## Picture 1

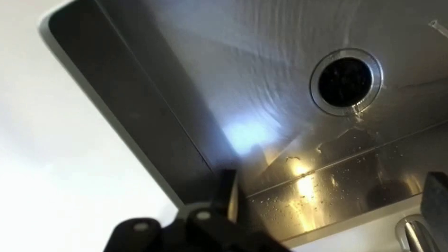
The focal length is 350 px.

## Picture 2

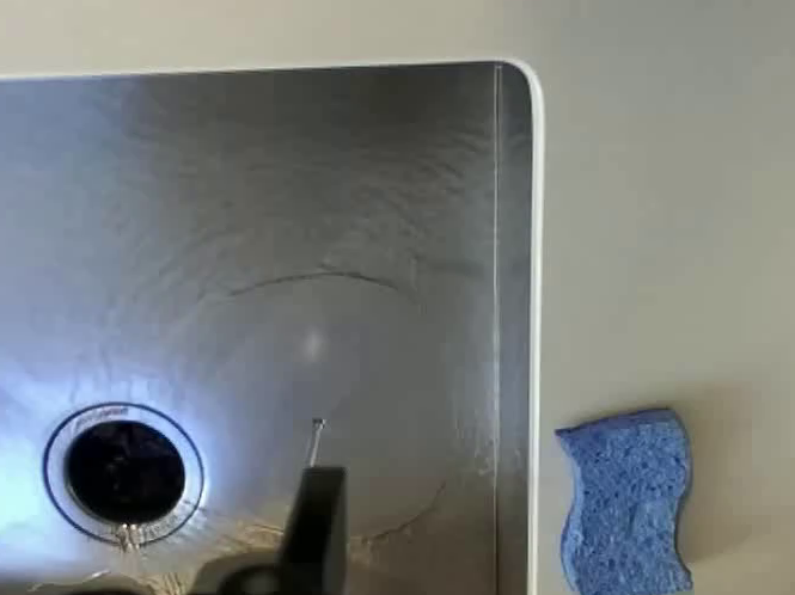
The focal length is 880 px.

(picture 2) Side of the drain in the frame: left.
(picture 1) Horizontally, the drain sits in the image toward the right.
